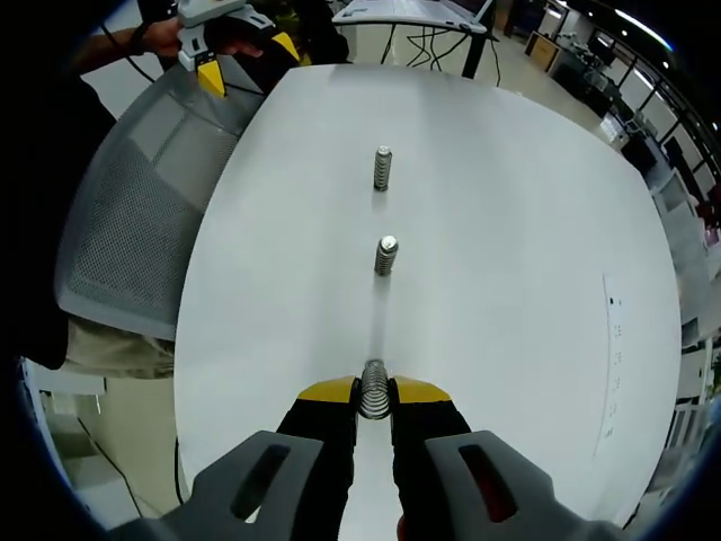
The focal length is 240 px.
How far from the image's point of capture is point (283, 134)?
28.3cm

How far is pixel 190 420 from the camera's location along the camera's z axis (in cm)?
16.9

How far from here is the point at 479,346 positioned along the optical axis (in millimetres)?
205

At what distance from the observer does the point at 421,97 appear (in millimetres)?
319

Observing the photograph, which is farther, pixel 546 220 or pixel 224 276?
pixel 546 220

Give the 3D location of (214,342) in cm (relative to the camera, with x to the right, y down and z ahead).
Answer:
(-15.8, 6.8, 19.9)

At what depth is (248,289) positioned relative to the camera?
21.6 centimetres

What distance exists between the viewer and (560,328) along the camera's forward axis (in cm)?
20.9

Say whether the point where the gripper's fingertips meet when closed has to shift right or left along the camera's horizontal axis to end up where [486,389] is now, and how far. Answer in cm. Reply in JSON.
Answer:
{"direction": "right", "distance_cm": 10.8}

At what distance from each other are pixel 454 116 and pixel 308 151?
23.8 centimetres

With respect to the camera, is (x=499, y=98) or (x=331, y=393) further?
(x=499, y=98)

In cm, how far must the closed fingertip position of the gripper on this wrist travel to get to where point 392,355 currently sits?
7.9

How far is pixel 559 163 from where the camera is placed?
0.960 feet

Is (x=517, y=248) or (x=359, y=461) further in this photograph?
(x=517, y=248)

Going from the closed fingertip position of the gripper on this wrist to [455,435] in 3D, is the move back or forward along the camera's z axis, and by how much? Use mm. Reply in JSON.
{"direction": "back", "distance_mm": 68}

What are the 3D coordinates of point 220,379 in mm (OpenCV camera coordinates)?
(-149, 104, 188)

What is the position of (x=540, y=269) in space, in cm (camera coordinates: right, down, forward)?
(20.1, -0.6, 23.0)

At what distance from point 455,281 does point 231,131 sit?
15.87 inches

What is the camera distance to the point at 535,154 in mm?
292

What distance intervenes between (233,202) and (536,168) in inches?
17.20

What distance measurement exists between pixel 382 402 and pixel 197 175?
14.35 inches

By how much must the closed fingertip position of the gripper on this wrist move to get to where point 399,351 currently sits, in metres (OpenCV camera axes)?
(0.022, 0.006, 0.078)

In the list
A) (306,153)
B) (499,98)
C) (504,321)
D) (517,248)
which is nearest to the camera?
(504,321)

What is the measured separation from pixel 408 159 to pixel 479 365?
0.807ft

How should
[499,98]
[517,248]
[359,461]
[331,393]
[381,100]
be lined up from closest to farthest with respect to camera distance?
[331,393] → [359,461] → [517,248] → [381,100] → [499,98]

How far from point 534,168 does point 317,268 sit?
1.152ft

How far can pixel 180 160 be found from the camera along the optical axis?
0.228m
